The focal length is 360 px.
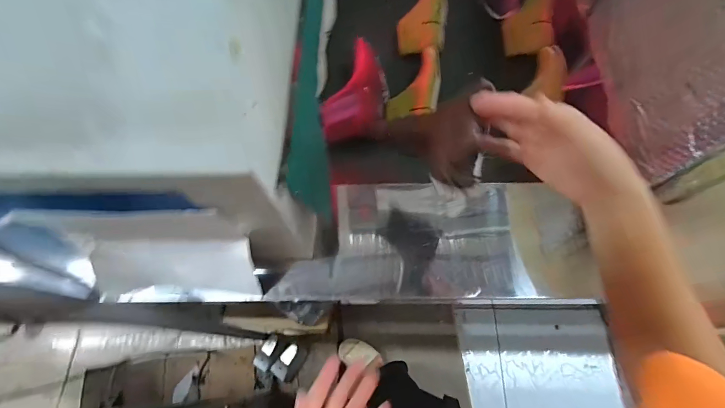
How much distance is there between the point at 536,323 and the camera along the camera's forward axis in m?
1.289

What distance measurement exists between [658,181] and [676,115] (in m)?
0.102

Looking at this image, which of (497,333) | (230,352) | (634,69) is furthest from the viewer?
(497,333)

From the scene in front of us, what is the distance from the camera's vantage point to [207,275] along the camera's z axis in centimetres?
65.3

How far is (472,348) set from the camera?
1283mm

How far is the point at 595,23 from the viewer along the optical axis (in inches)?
28.46

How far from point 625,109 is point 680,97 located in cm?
9.4

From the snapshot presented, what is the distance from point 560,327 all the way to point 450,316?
0.395 m

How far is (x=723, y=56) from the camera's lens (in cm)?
48.2

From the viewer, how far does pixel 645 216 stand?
31.6 cm

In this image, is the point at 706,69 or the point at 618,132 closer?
the point at 706,69

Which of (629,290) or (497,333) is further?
(497,333)

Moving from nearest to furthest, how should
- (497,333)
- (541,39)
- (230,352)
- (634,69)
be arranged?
(634,69)
(541,39)
(230,352)
(497,333)

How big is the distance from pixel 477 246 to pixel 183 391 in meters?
1.220

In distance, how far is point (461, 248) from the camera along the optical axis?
5.264 feet

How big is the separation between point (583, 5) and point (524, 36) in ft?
0.548

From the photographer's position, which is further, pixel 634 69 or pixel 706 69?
pixel 634 69

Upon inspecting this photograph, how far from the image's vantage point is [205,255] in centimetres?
60.2

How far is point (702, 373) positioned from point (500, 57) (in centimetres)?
86.9

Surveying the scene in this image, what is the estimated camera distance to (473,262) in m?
1.596

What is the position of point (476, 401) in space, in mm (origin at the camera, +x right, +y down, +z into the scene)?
(382, 658, 1208)

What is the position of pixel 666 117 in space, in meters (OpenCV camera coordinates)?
(0.467, -0.132, 0.556)

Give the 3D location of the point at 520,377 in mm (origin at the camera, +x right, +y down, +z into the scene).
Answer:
(543, 594, 1241)
